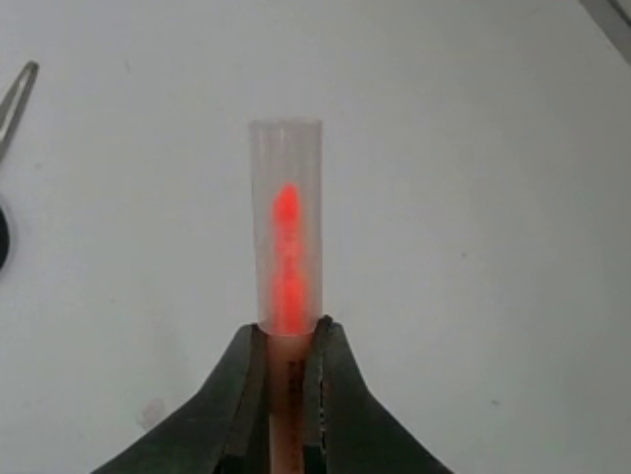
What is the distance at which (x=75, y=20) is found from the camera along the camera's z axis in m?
0.474

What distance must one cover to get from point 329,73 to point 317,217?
0.118 metres

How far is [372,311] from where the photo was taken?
0.361 metres

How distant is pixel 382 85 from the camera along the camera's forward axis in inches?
17.29

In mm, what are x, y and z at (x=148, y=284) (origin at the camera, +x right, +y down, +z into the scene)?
(-80, 23, 372)

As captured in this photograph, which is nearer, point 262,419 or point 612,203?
point 262,419

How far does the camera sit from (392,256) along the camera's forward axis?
0.377 meters

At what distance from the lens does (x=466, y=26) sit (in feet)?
1.528

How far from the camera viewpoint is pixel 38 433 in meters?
0.332

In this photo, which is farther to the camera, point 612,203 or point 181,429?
point 612,203

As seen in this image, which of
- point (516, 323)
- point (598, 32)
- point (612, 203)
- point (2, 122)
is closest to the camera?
point (516, 323)

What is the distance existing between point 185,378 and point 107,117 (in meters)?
0.166

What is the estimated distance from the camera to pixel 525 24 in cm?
46.6

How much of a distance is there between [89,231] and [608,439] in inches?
10.27

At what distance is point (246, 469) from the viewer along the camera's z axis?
82 millimetres

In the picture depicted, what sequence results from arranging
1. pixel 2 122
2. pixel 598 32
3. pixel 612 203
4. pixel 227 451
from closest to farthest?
1. pixel 227 451
2. pixel 612 203
3. pixel 2 122
4. pixel 598 32

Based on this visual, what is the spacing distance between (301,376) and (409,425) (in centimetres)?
22.3

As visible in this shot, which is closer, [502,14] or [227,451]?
[227,451]

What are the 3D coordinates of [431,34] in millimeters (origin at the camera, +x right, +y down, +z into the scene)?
(69, -120, 462)

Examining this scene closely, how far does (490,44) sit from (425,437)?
0.799ft

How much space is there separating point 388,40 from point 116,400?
0.845 feet

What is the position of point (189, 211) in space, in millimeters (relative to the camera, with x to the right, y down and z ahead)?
(-64, -13, 394)

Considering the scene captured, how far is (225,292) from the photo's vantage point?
36.8 centimetres
